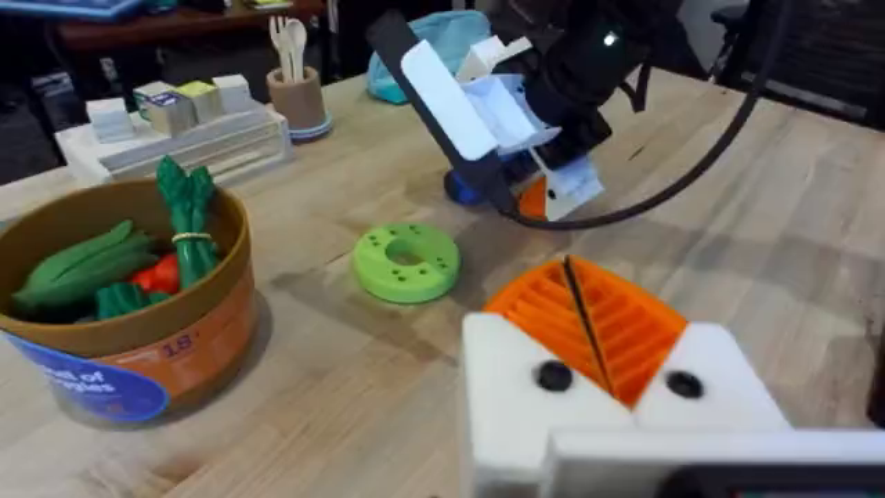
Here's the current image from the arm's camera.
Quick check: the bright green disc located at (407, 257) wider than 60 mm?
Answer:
Yes.
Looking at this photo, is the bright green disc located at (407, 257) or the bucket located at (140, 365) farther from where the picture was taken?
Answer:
For the bright green disc located at (407, 257) versus the bucket located at (140, 365), the deeper object is the bright green disc.
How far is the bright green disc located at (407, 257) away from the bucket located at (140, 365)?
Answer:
Measured point to point, the bright green disc located at (407, 257) and the bucket located at (140, 365) are 220 mm apart.
